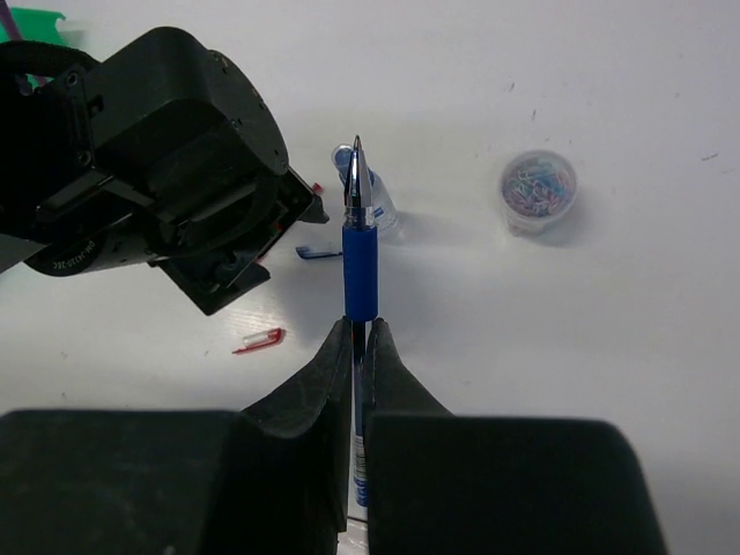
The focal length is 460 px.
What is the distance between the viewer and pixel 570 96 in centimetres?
41.7

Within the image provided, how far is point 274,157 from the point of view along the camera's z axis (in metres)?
0.194

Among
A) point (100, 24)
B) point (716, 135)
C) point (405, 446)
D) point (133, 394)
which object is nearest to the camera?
point (405, 446)

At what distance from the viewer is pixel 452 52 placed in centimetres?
45.5

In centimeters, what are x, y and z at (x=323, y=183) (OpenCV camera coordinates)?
(-5.6, -9.0, 44.8)

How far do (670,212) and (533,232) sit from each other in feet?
0.367

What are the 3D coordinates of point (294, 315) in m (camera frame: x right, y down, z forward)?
(-0.079, 0.038, 0.418)

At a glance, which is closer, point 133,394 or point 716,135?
point 716,135

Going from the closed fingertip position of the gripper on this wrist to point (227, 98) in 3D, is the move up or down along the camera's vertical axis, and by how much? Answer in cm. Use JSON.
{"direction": "up", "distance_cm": 8.5}

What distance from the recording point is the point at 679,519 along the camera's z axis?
0.318 m

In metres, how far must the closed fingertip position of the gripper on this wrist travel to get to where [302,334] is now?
0.273

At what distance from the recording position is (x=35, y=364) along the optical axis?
1.528ft

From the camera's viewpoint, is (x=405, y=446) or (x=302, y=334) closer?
(x=405, y=446)

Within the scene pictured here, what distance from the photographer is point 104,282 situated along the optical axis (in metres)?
0.473

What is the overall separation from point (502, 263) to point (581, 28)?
0.247 meters

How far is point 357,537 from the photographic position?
75 mm

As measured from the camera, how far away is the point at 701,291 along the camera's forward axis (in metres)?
0.352

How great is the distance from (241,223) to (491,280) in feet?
0.720

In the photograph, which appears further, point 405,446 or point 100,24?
point 100,24

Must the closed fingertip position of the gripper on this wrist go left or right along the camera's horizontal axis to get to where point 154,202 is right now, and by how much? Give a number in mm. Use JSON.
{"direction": "left", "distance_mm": 87}

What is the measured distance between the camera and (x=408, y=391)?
0.088m

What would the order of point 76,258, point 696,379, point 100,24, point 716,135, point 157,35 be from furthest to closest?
point 100,24, point 716,135, point 696,379, point 76,258, point 157,35

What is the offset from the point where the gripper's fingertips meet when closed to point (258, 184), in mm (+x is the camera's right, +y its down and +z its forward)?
(-46, -58, 45)

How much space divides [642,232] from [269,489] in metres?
0.403

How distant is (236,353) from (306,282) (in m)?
0.092

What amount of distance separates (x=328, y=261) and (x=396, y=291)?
7.1cm

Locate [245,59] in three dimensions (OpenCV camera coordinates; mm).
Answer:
(-152, -243, 510)
